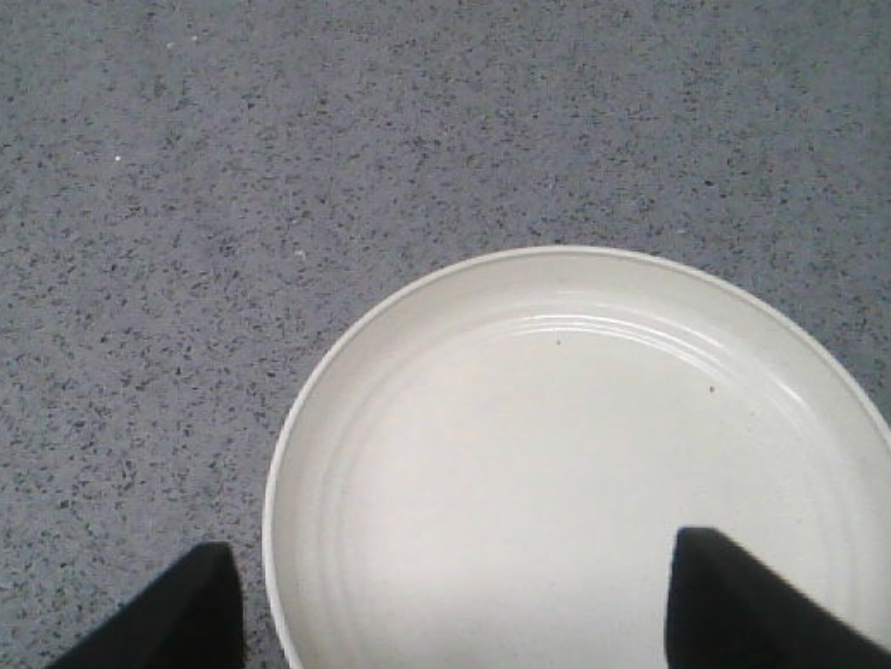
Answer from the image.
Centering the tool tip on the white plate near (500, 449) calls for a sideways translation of 0.020 meters to the right.
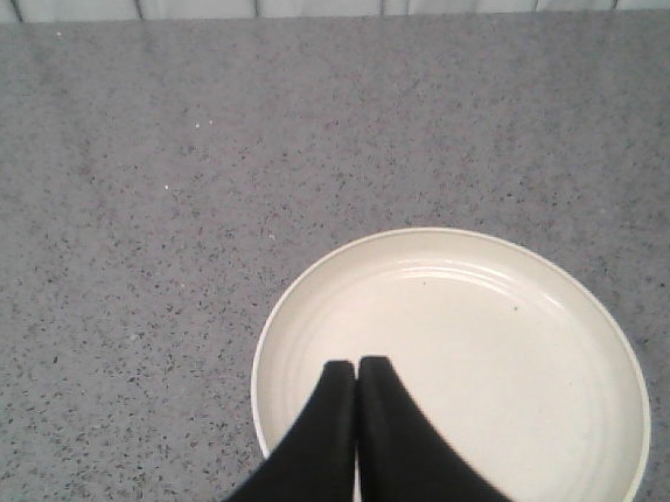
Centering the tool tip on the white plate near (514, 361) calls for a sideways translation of 0.092 meters to the right.
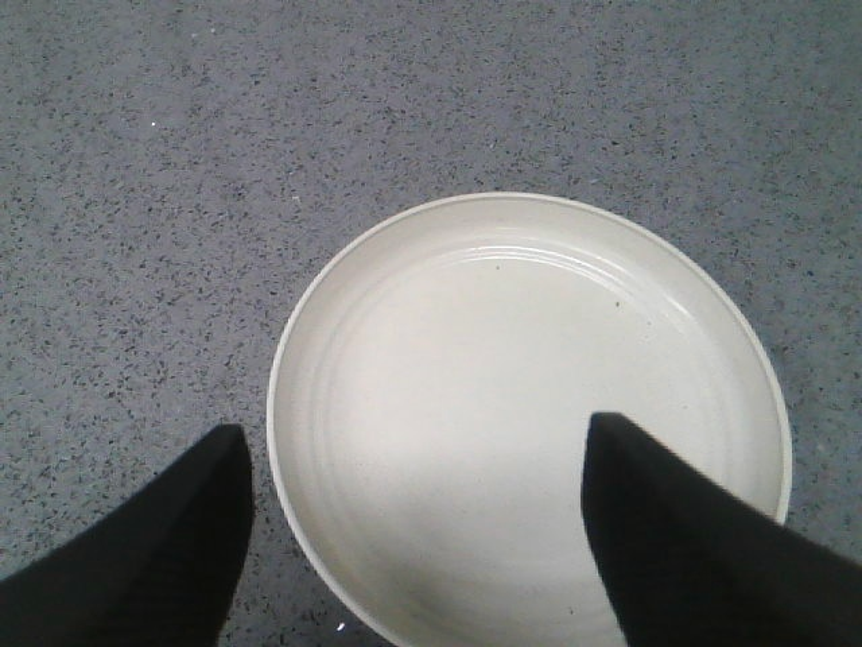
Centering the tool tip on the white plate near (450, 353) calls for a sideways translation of 0.018 meters to the right.
